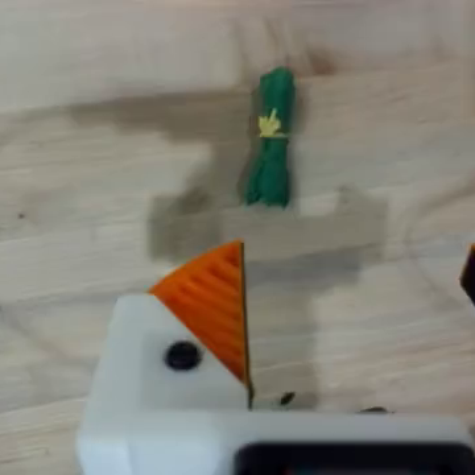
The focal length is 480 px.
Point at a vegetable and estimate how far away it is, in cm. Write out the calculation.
Pixel: (271, 139)
Edges: (266, 205), (273, 68)
Span in the image = √((273 - 266)² + (205 - 68)²) = 137 px
Physical span ≈ 9.8 cm
Distance from the camera = focal length × physical span / span in the image = 480 × 9.8 / 137 = 34.3 cm
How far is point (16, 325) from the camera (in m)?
0.374
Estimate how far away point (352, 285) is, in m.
0.402
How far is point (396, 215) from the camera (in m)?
0.395
